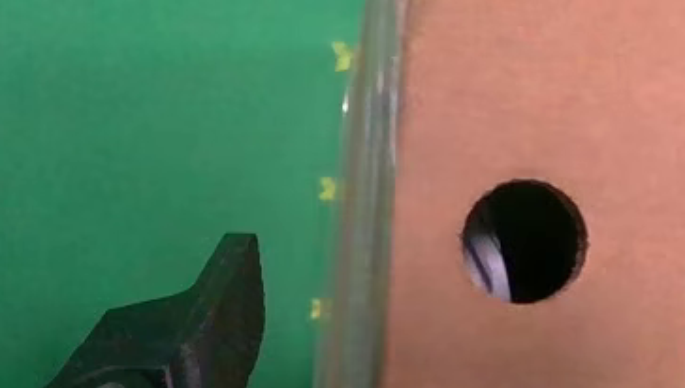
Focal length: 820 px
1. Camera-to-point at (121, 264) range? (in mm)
312 millimetres
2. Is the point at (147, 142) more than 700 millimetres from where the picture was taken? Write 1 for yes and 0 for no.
0
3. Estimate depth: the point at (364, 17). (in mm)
318 millimetres
